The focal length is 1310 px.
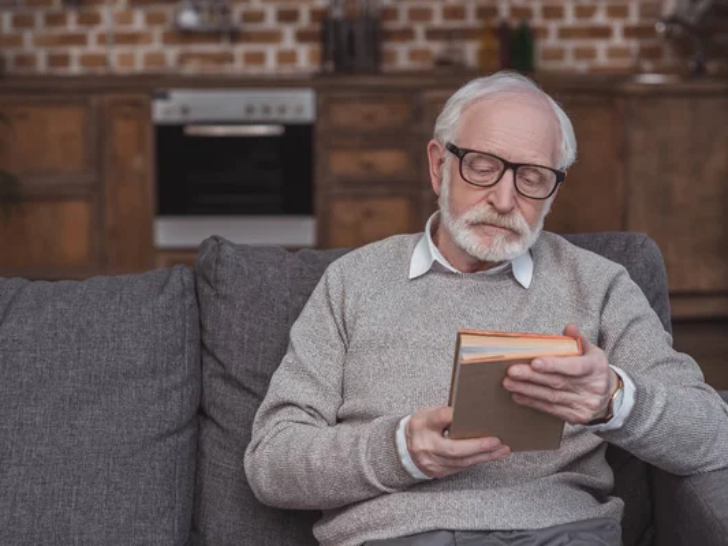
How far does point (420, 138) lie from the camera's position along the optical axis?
5.87 m

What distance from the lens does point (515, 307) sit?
2.01m

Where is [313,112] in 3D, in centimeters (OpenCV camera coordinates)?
(-23, -72, 584)

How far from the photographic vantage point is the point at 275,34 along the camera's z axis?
20.9ft

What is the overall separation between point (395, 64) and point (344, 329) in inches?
175

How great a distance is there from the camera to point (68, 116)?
597 cm

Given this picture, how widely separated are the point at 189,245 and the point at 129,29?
4.00 ft

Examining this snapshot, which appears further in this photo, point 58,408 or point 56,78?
point 56,78

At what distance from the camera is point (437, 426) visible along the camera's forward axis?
1696mm

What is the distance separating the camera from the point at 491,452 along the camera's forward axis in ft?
5.53

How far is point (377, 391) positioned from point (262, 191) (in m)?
4.07

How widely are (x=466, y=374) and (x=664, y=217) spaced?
4227 mm

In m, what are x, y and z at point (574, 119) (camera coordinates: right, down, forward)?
(0.90, -0.66, 5.58)

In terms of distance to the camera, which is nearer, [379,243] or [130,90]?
[379,243]

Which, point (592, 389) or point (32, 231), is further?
point (32, 231)

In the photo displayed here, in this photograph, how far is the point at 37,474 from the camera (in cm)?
198

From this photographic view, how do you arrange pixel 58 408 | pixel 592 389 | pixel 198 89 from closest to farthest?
pixel 592 389 → pixel 58 408 → pixel 198 89

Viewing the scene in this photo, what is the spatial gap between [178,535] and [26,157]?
4246mm

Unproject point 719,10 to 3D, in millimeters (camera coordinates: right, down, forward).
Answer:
(1682, -1245, 6181)

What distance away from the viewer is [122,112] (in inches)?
233

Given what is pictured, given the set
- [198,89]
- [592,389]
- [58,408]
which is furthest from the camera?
[198,89]

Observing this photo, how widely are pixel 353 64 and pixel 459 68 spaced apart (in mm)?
503

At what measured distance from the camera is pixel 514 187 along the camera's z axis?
6.62 feet
